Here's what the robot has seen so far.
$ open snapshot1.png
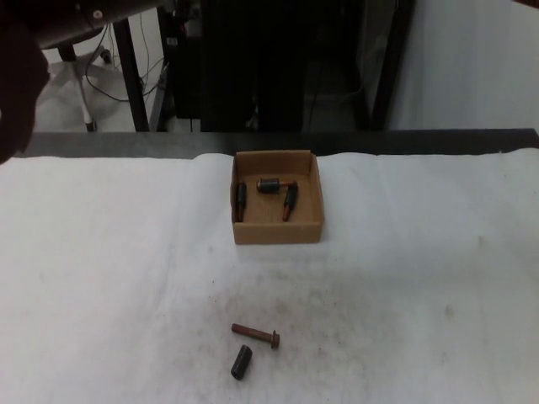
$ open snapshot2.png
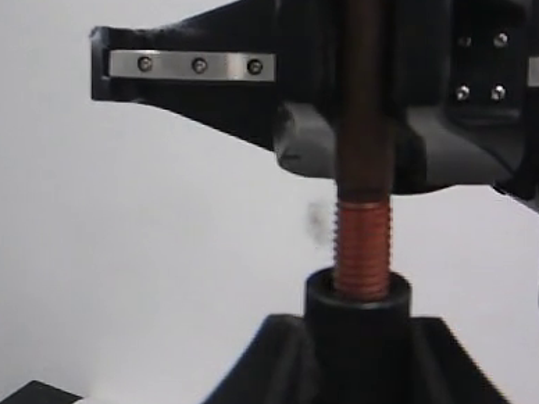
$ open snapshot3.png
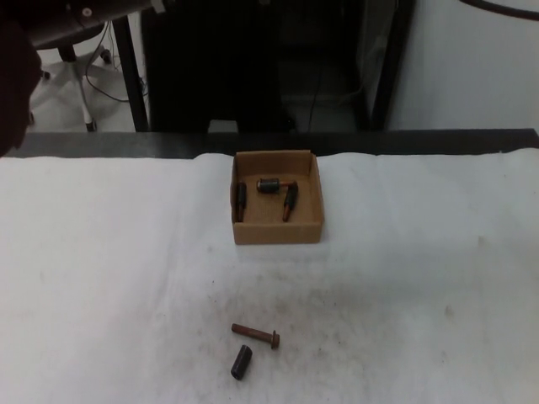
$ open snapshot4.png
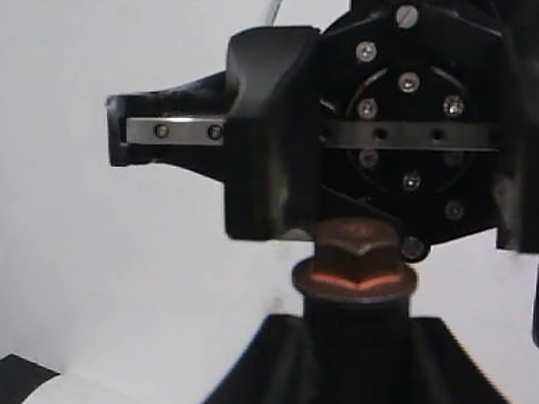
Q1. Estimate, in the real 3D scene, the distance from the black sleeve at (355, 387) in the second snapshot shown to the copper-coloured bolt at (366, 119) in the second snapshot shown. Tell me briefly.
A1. I'd say 4.0 centimetres.

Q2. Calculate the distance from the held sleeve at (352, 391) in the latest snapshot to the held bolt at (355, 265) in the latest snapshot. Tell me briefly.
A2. Around 1.9 centimetres.

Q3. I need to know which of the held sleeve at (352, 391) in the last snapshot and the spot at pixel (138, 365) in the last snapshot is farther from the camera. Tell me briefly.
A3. I think the spot at pixel (138, 365) in the last snapshot.

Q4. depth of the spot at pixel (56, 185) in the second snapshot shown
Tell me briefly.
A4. It's about 81.2 centimetres away.

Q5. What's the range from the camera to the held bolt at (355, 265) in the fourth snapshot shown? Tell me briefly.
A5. About 10.3 centimetres.

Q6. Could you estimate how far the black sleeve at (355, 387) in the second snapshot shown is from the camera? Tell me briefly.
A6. Estimated at 10.3 centimetres.

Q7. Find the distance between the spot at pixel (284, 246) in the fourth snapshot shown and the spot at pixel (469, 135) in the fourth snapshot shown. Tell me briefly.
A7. Just about 59.3 centimetres.

